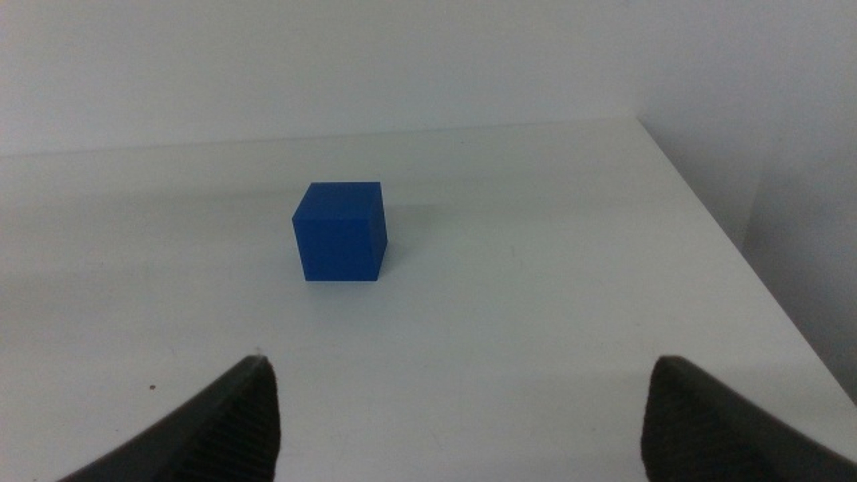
side-to-side offset of the blue cube from fingertips
In millimeters, please.

left: 63

How far is the blue cube in front of your fingers, counting only the gripper's forward direction? In millimeters, please. Digits only.

266

